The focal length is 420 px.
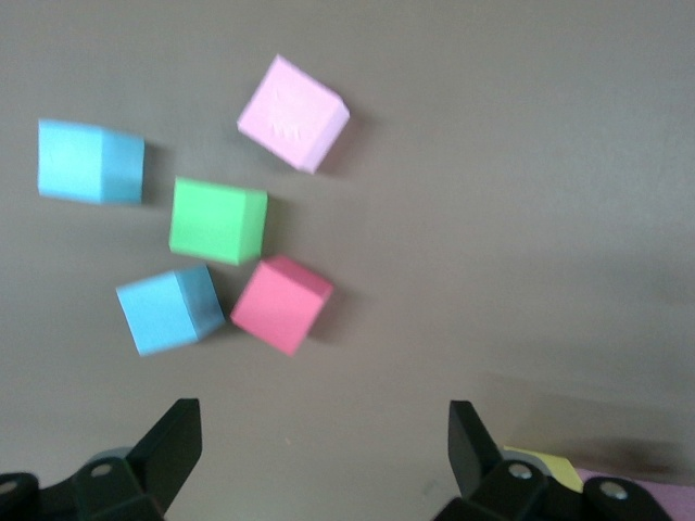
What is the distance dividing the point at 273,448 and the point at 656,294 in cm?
39.9

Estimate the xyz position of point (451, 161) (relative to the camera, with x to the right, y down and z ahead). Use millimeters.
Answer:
(90, -93, 377)

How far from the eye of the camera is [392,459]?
42.7 cm

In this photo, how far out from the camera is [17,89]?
0.414 metres

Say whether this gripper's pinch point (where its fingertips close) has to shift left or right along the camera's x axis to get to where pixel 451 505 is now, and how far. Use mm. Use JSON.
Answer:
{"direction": "right", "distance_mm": 31}

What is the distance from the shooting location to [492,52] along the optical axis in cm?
35.9

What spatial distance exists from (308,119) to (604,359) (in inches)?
13.40

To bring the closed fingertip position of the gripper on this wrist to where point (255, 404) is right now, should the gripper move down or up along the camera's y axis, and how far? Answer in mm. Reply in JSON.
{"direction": "down", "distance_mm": 82}

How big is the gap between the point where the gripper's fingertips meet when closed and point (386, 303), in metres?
0.245

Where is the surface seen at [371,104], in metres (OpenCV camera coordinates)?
(0.019, -0.144, 0.378)

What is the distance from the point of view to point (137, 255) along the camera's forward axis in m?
0.427

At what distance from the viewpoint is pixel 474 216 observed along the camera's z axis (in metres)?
0.382

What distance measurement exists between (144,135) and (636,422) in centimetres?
54.5

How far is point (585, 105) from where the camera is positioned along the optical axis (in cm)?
35.7

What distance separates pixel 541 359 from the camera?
39.4cm

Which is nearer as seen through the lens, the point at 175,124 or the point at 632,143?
the point at 632,143

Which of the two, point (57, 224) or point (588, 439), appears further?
point (57, 224)

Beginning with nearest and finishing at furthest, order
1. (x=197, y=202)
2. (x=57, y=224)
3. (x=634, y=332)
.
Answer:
(x=197, y=202) < (x=634, y=332) < (x=57, y=224)

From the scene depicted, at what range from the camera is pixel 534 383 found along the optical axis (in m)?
0.398

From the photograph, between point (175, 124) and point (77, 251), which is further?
point (77, 251)

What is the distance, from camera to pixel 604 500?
9.2cm

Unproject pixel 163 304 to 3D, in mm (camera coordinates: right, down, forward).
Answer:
(-163, 34, 365)

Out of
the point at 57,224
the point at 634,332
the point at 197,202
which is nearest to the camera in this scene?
the point at 197,202

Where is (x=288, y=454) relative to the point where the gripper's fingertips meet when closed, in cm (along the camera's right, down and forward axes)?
(-5.5, 13.7, 27.6)

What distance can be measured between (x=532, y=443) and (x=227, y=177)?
393mm

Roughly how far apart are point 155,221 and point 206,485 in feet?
0.952

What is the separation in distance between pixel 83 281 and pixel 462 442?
1.449ft
